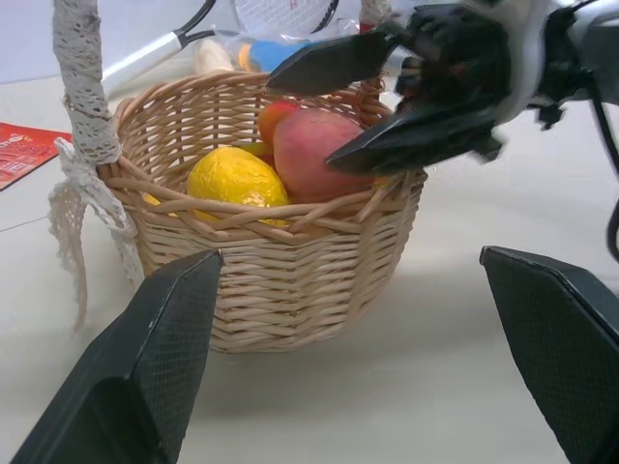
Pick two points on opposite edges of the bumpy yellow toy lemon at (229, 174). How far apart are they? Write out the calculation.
True size ~ 5.4 cm
Endpoints: (193, 169), (281, 182)
Apparent size = sqrt((281 - 193)**2 + (182 - 169)**2) = 89 px
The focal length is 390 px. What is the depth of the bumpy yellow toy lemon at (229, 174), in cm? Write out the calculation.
Depth = focal length * true size / apparent size = 390 * 5.4 / 89 = 23.7 cm
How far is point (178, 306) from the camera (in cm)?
7.2
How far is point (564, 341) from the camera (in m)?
0.069
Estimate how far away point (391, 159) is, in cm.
15.9
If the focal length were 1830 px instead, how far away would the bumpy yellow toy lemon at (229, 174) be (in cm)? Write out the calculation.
Depth = focal length * true size / apparent size = 1830 * 5.4 / 89 = 111.0 cm
